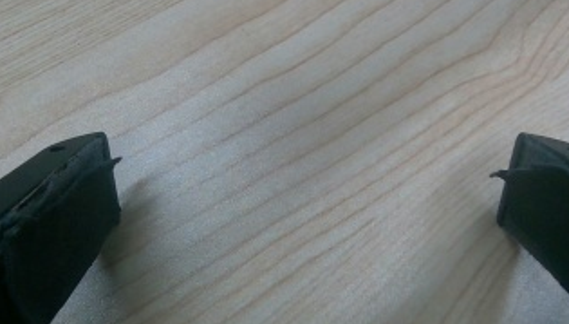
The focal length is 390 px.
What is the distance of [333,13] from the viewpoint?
11.9 cm

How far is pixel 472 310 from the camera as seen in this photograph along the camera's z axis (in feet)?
0.298

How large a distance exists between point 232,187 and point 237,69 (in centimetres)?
3.5

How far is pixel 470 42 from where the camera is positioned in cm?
11.7

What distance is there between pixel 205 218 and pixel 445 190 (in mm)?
61

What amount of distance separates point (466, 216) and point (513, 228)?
0.014 m

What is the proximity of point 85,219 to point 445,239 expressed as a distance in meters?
0.081

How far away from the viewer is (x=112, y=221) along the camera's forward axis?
9.1cm

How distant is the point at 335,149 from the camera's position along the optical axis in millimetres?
103

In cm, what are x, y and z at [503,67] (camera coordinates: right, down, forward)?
(6.4, -2.8, 11.4)

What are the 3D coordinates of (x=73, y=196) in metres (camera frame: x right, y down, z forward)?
(-0.038, 0.006, 0.069)

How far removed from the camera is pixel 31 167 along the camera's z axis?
6.9cm

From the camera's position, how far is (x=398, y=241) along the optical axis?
0.095 m

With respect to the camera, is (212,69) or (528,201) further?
(212,69)

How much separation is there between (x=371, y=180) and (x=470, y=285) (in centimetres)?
3.3

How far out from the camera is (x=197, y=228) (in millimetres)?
95

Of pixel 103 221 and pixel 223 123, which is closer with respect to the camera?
pixel 103 221

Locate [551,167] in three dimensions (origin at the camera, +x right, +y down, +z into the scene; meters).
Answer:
(0.048, 0.001, 0.070)

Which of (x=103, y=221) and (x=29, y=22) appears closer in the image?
(x=103, y=221)

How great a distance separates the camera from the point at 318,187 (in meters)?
0.099

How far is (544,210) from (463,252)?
0.026m
